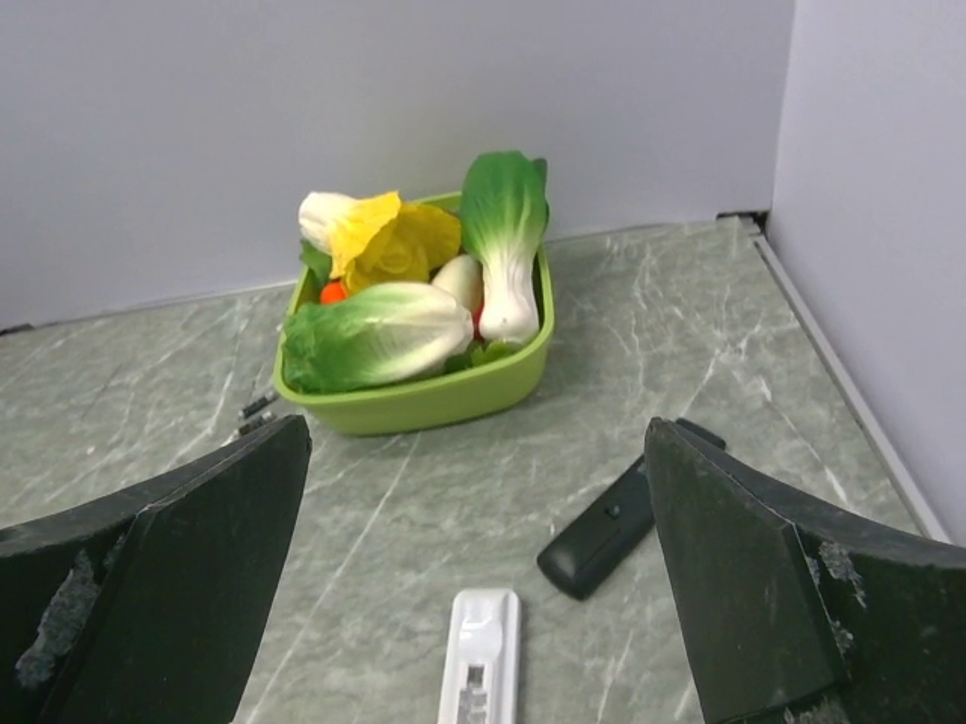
Euclidean distance to the black remote near (592, 546) from fingertips = 32 cm
